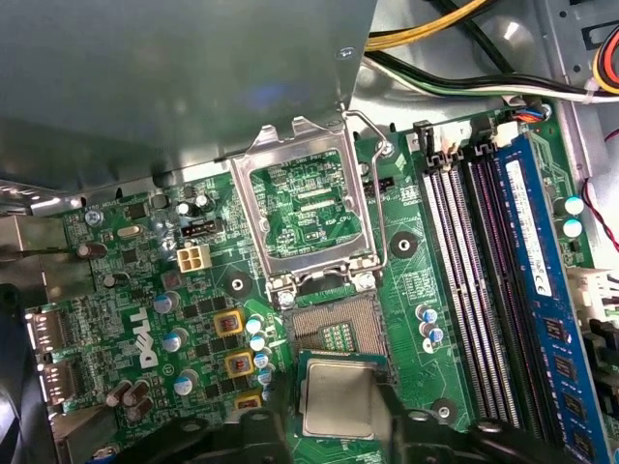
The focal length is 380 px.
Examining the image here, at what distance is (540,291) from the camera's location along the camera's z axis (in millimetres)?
148

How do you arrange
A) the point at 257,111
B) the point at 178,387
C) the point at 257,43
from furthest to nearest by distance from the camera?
1. the point at 178,387
2. the point at 257,111
3. the point at 257,43

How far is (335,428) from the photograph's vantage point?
0.16m

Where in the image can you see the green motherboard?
[126, 289]

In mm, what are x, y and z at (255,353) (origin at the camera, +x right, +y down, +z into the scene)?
(-23, 50, 165)

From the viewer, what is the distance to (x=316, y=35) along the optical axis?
0.09 metres

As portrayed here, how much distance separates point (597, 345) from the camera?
5.72 inches

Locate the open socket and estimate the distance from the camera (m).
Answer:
(329, 333), 0.165 m

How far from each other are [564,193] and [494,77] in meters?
0.06

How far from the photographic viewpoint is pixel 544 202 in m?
0.14

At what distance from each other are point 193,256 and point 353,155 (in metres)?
0.08

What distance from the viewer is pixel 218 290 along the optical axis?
0.17 metres

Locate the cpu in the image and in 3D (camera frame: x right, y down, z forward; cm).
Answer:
[338, 399], at (1.2, 6.8, 16.0)

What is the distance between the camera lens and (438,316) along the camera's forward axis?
16.8 cm

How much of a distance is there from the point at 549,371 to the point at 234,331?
0.433 feet

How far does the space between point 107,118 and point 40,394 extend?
0.286 feet

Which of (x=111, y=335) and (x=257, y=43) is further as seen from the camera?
(x=111, y=335)

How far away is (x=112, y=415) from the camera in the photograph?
0.16 meters

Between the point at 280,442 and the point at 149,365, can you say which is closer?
the point at 280,442

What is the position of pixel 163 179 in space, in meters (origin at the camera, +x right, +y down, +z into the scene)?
(-0.068, -0.027, 0.178)
